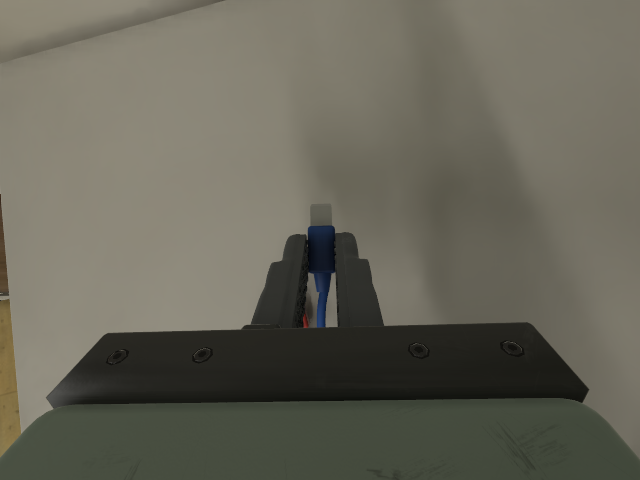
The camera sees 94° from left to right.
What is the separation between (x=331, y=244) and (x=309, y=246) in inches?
0.47

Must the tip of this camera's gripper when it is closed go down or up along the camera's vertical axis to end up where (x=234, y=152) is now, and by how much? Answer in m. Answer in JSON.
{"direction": "up", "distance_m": 0.077}

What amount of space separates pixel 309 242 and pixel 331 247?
0.040 feet

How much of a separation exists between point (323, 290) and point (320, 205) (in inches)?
1.84

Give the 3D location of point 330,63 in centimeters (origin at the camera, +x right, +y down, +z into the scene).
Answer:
(0.9, -15.0, 25.2)

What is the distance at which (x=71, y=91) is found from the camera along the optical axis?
0.261 meters

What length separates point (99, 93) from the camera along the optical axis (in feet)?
0.850

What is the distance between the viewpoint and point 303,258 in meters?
0.139

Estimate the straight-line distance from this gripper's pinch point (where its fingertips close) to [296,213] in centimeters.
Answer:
7.7

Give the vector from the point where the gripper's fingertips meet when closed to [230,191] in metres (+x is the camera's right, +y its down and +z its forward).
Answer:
(-0.073, -0.044, 0.075)

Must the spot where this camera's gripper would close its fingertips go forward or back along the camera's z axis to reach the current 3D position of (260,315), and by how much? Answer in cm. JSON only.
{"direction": "back", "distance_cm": 6.3}

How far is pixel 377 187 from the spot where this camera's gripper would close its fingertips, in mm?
95

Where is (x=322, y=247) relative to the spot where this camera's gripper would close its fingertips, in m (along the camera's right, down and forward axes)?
(0.000, -0.001, -0.005)

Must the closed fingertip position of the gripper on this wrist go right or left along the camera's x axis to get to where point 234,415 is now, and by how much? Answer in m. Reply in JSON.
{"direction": "left", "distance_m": 0.017}

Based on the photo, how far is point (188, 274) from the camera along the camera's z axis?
230 millimetres

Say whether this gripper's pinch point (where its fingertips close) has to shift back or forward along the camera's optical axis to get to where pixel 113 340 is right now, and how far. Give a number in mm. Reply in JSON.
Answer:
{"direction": "back", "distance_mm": 88}

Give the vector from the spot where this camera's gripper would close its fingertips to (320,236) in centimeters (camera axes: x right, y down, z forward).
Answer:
(-0.1, -0.7, -0.4)

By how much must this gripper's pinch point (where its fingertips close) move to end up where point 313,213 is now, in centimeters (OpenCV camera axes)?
(-0.5, -2.0, 0.0)

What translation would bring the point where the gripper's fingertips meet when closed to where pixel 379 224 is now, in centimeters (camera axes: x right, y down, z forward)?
(4.5, -1.7, 6.5)

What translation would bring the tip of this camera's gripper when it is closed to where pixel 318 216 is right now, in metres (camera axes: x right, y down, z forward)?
(-0.002, -0.018, 0.000)
